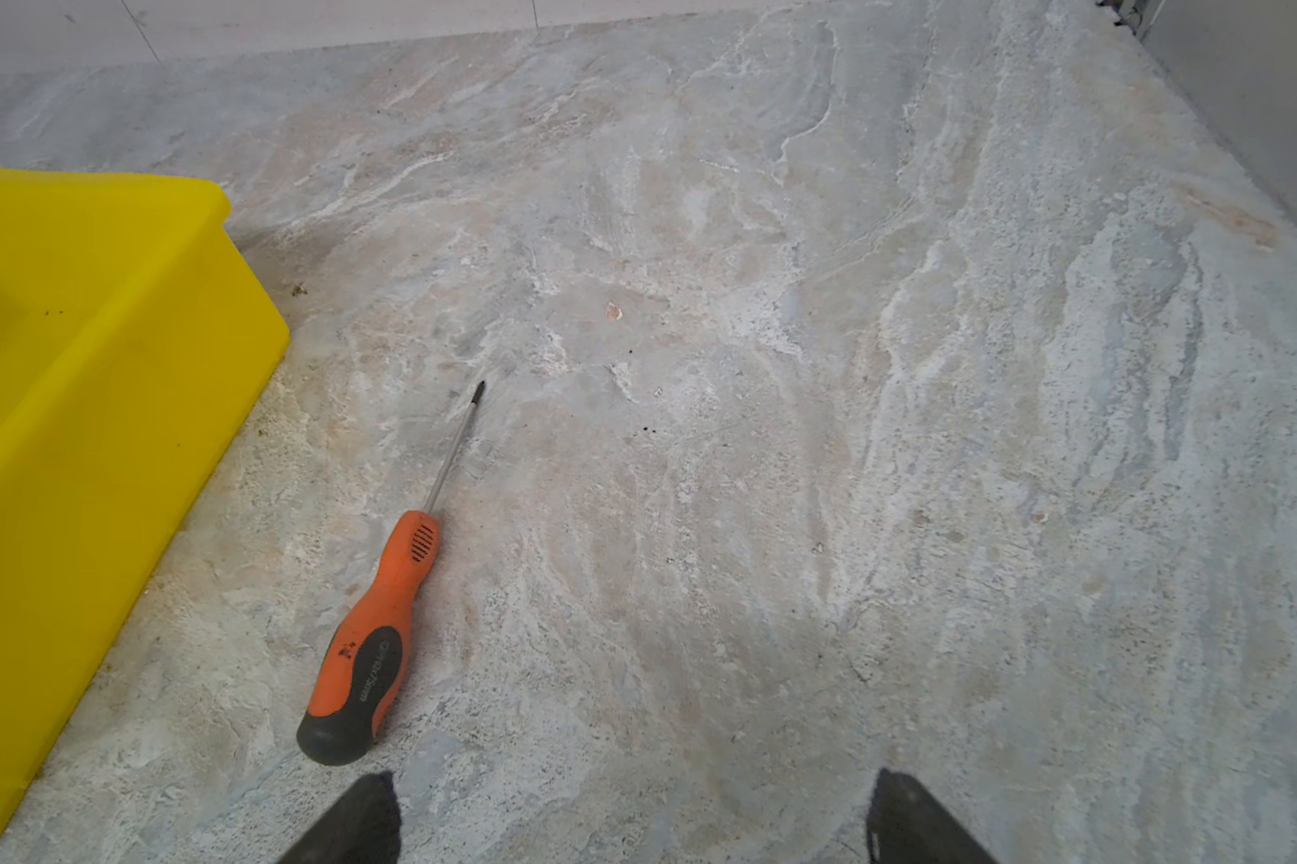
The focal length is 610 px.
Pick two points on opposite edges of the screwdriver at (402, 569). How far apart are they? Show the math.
True size ~ 15.1 cm
Endpoints: (325, 764), (478, 382)
Apparent size = sqrt((478 - 325)**2 + (764 - 382)**2) = 412 px
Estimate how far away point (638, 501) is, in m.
0.240
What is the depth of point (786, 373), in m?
0.268
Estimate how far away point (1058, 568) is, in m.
0.212
